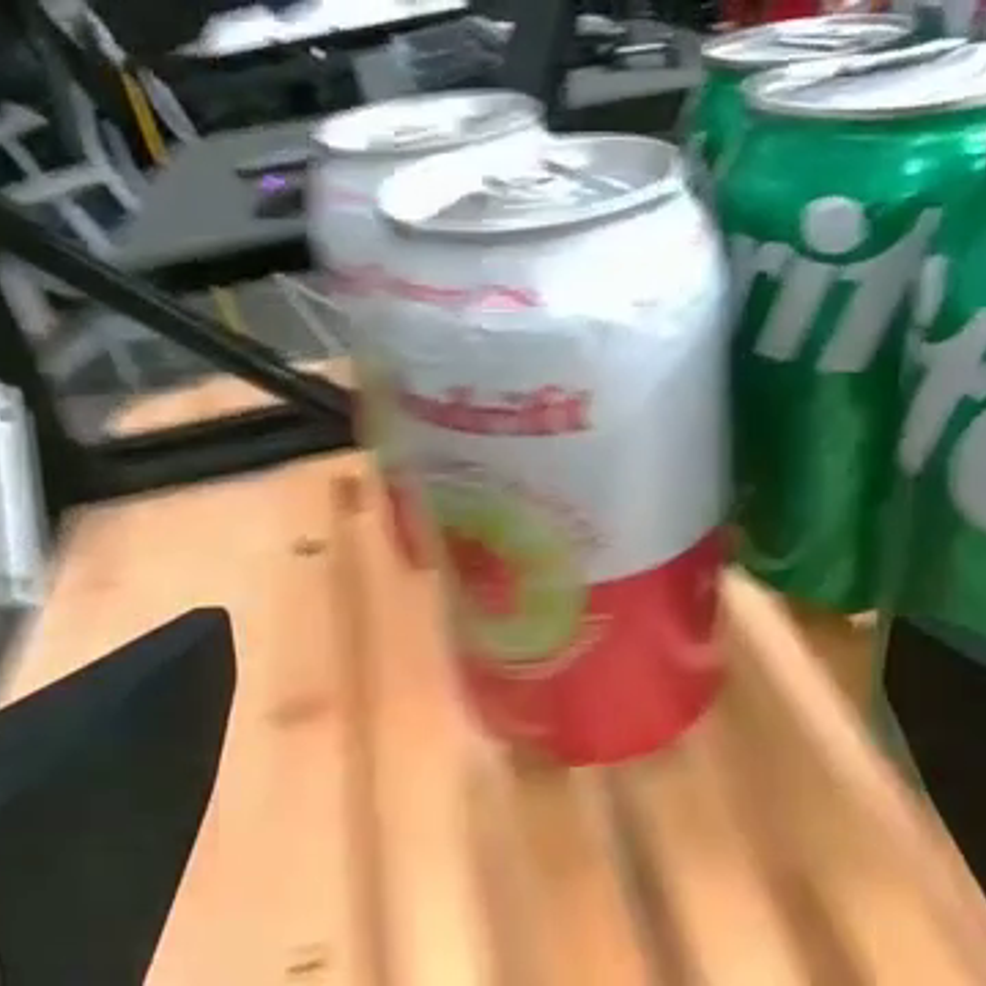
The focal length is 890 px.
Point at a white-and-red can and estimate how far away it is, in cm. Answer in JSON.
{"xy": [546, 286], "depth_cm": 13.9}
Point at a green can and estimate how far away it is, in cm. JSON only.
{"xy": [855, 160], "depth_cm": 16.5}
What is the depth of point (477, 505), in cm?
16.1
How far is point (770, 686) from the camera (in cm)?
21.4
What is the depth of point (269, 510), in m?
0.627
